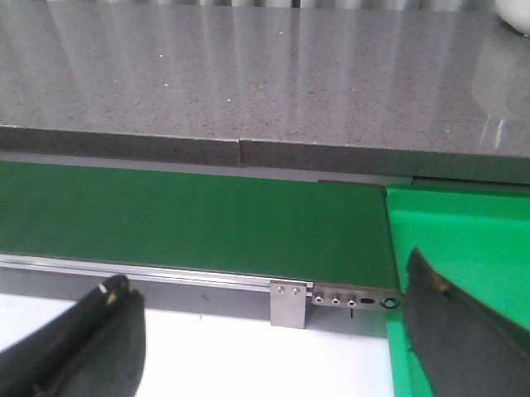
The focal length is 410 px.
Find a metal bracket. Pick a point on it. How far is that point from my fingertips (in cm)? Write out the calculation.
Where the fingertips would meet: at (272, 300), depth ≈ 11.7 cm
Metal bracket: at (287, 295), depth ≈ 38.0 cm
Ahead = object depth − fingertip depth = 38.0 − 11.7 = 26.3 cm
Right of the fingertips ≈ 2.1 cm
Down from the fingertips ≈ 6.8 cm
Straight-line distance = √(ahead² + right² + down²) = √(26.3² + 2.1² + 6.8²) = 27.2 cm
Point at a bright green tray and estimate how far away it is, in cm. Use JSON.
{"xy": [472, 235], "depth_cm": 51.0}
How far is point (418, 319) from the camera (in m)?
0.106
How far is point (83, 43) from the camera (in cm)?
82.9
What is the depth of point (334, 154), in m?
0.513
